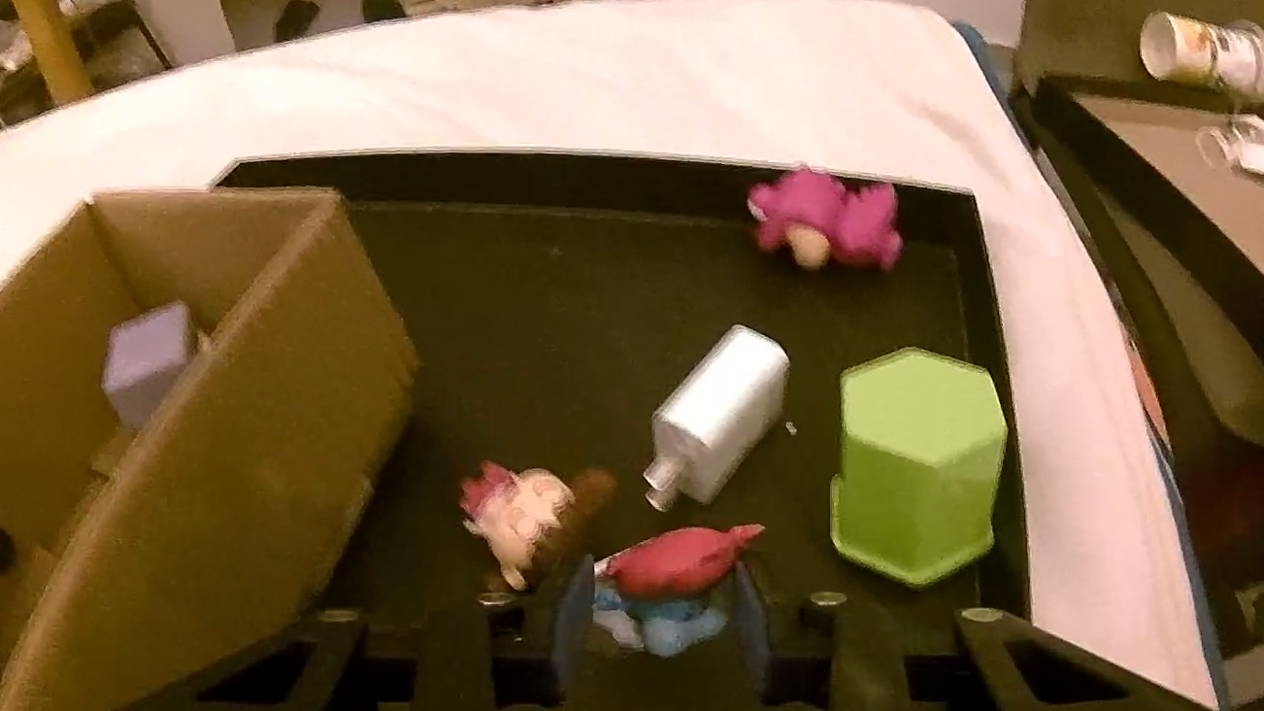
how far away is the item seen at x=527, y=516 from the white bottle seen at x=716, y=426
Give it in m. A rough figure will do. Just the number.
0.06

How long is the glossy green hexagonal block seen at x=916, y=466 in actual size? Give it in m. A rough figure will do. Just the number.
0.07

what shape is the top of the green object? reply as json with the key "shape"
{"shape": "hexagon"}

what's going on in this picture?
a gripper is reaching over a black tray holding a few small toys, a white bottle-like object and a green block, with a cardboard box on the left.

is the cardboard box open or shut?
open at the top

